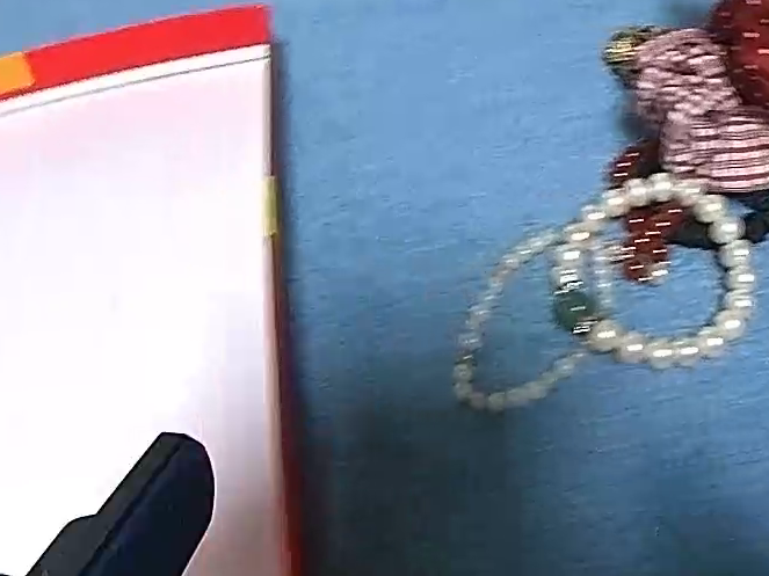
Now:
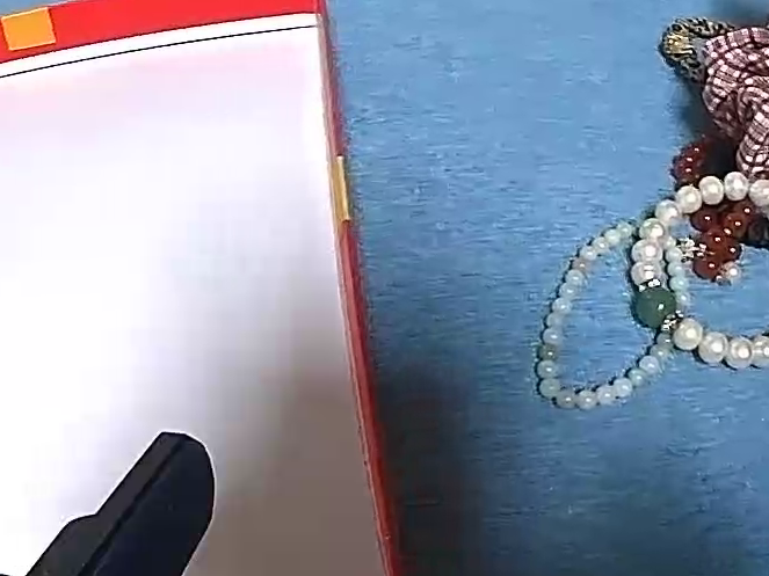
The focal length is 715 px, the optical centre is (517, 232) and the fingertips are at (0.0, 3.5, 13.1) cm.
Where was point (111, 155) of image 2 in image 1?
[79, 188]
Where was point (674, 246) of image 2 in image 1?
[601, 249]
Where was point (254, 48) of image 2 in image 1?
[210, 81]
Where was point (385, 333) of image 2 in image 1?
[310, 345]
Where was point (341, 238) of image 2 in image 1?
[267, 255]
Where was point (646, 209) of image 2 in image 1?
[573, 214]
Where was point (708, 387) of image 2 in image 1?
[626, 388]
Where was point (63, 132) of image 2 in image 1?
[37, 168]
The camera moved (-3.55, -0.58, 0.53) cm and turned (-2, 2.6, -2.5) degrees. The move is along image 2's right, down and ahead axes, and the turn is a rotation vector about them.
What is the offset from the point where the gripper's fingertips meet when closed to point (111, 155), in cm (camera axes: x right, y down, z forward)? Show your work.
In image 1: (79, 188)
Lens distortion: too large to triangulate
Depth ≈ 23.3 cm
Right of the camera ≈ -15.0 cm
Down from the camera ≈ -2.9 cm
From the fingertips = (right, down, depth) - fingertips = (-15.0, -2.9, 23.3) - (0.0, 3.5, 13.1) = (-15.0, -6.4, 10.2) cm
Between the fingers? no
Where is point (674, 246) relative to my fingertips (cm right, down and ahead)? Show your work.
In image 1: (601, 249)
Lens distortion: small
With the camera's turn undone = (601, 249) rotated by (2, -2.6, 2.5) degrees = (568, 227)
Shift in x = 568 - 674 = -106 px
Pixels from centre = 568 - 517 = 51 px
Depth = (focal length · move right - pixels from centre · move ahead) / shift = (715 · (-3.55) - 51 · 0.53) / (-106) = (-2538.25 - 27.03) / (-106) = -2565.28 / (-106) = 24.2 cm
Right of the camera = (x - centre x) · depth / focal length = (674 - 517) · 24.2 / 715 = 5.3 cm
Down from the camera = (y - centre y) · depth / focal length = (246 - 232) · 24.2 / 715 = 0.5 cm
From the fingertips = (right, down, depth) - fingertips = (5.3, 0.5, 24.2) - (0.0, 3.5, 13.1) = (5.3, -3.0, 11.1) cm
Between the fingers? no
